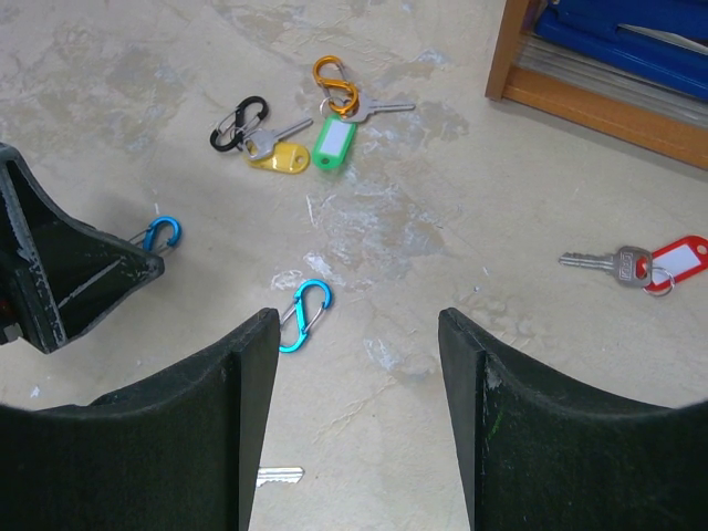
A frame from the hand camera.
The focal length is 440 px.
Euclidean the yellow-tagged key @ [291, 157]–the blue clip @ [299, 304] ... 4.1 inches
the green-tagged key @ [335, 137] width estimate ... 0.9 inches
the orange clip @ [328, 83] to the red-tagged key @ [684, 257] dist ... 10.1 inches
